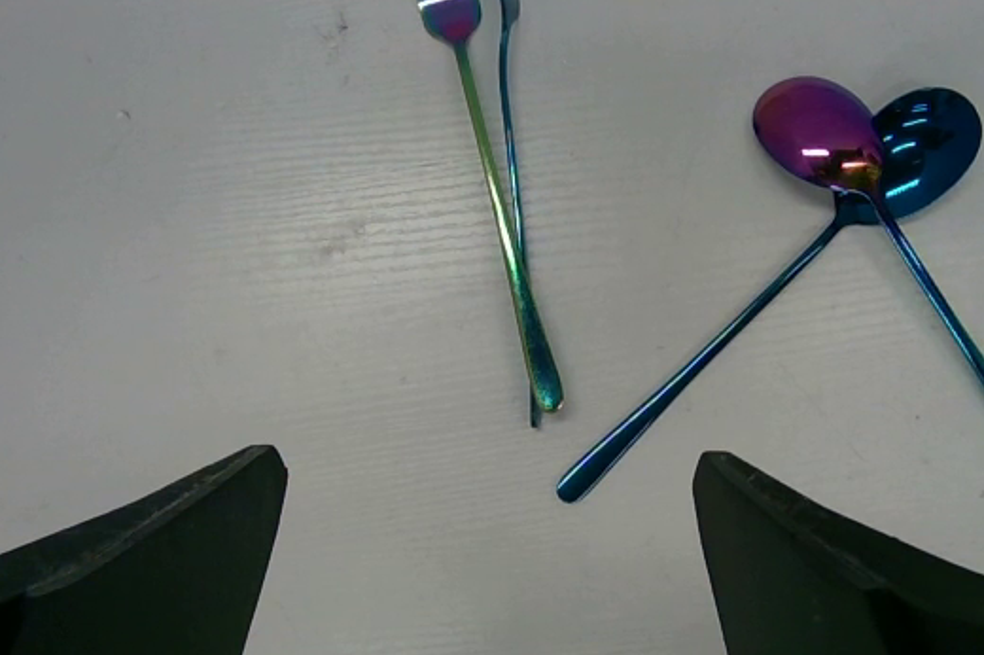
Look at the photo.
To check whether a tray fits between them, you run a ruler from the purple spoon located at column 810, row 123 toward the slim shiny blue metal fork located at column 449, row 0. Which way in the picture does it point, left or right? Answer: Left.
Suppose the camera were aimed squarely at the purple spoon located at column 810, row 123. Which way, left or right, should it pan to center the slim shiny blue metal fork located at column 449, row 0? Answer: Left.
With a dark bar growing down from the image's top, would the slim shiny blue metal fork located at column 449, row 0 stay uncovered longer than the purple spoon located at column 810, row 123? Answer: No.
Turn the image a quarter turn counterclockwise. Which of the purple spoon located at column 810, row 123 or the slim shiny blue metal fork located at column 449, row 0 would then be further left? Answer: The slim shiny blue metal fork.
